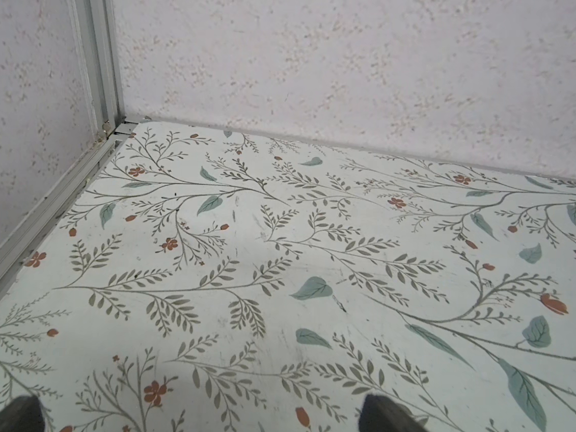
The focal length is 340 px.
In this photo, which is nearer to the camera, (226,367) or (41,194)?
(226,367)

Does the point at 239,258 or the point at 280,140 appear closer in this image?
the point at 239,258

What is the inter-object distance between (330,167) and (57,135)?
315mm

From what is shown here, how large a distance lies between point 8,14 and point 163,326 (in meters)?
0.296

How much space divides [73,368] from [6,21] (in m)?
0.291

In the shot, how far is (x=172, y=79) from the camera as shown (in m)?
0.430

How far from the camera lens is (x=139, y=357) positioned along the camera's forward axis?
199mm

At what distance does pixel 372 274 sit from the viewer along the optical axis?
29.2cm

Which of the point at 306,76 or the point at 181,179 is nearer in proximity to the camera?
the point at 181,179

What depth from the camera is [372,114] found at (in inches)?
17.95

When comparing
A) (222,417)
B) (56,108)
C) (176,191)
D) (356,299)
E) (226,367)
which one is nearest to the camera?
(222,417)

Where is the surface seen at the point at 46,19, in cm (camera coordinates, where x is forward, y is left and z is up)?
(30.8, 24.9, 19.3)

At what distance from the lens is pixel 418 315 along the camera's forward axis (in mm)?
272

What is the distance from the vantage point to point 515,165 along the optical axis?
47.8 centimetres

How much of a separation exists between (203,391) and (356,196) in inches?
9.19

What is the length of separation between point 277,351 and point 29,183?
11.94 inches

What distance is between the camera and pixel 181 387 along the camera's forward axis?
0.193 m

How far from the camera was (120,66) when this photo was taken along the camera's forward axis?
16.58 inches

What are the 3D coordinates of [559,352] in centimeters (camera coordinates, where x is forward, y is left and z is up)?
(27.5, -17.0, -8.3)

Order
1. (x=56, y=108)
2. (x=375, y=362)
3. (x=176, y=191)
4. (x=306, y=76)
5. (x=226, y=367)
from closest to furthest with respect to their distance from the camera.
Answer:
(x=226, y=367)
(x=375, y=362)
(x=176, y=191)
(x=56, y=108)
(x=306, y=76)

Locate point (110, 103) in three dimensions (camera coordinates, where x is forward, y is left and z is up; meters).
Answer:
(0.425, 0.242, 0.146)

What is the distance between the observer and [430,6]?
0.392 meters

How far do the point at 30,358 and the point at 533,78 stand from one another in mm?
526
